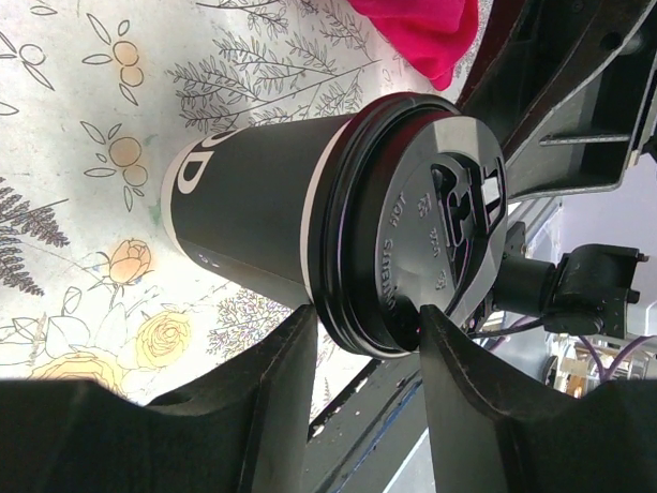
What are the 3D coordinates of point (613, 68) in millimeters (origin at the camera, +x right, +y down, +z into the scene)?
(122, -76, 184)

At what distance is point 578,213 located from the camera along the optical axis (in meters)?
0.731

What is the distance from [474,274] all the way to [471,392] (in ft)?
0.306

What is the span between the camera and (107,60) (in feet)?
0.588

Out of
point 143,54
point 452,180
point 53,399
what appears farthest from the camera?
point 143,54

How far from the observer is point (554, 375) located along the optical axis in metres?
0.875

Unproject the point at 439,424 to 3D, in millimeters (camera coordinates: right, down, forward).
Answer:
(24, 38, 96)

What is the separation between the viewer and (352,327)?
0.127 m

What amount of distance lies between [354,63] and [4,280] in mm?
212

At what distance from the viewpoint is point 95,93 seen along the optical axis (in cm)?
17.8

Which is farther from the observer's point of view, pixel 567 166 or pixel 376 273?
pixel 567 166

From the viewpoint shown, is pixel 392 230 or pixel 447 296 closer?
pixel 392 230

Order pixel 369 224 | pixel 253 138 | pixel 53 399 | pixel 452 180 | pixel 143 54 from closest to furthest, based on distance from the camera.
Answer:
pixel 53 399 < pixel 369 224 < pixel 452 180 < pixel 253 138 < pixel 143 54

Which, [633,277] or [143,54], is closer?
[143,54]

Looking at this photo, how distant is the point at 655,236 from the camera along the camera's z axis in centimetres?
67.0

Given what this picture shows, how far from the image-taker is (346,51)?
27.7cm

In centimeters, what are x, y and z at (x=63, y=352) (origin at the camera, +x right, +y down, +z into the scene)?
(-9.9, 4.0, 18.3)

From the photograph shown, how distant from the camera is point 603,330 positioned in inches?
16.17

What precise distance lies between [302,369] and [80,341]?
0.115 meters

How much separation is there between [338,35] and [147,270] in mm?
170

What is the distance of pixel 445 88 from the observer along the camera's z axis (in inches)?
14.13

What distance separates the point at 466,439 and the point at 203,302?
0.178 meters

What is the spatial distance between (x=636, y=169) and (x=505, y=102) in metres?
0.596
